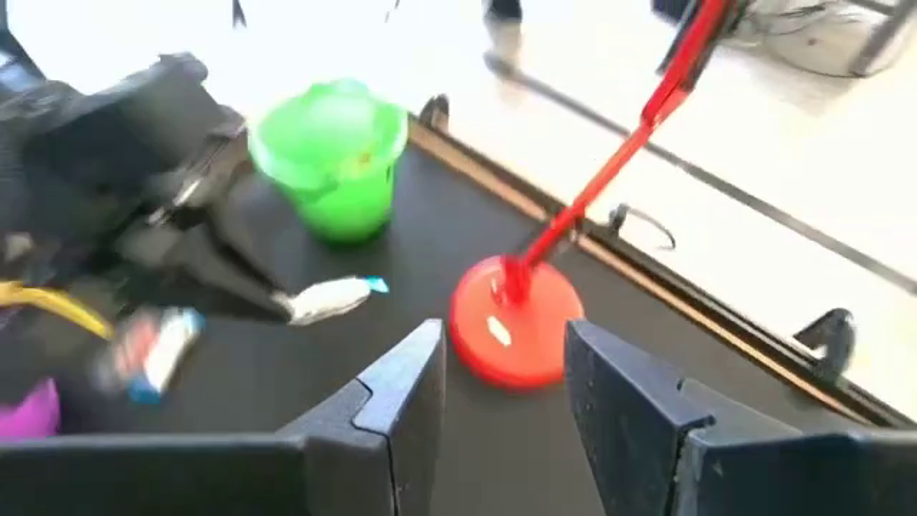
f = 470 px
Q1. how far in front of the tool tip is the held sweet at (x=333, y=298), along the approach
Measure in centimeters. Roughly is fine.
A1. About 15 cm

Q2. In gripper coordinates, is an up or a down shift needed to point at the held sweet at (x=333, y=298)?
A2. Down

